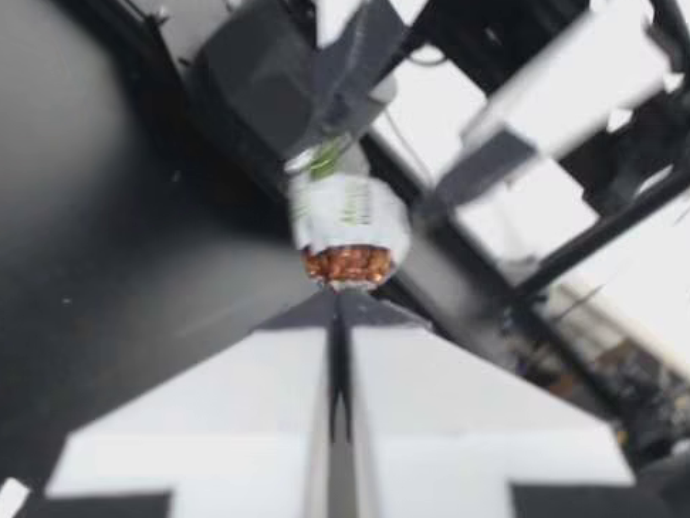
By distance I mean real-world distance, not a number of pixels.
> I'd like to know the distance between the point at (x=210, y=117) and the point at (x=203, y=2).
133 millimetres
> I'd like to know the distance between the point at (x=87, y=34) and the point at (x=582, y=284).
650 millimetres
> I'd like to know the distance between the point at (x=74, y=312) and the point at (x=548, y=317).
557 millimetres
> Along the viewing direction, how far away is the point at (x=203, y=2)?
672 millimetres
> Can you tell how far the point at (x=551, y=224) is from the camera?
926 millimetres
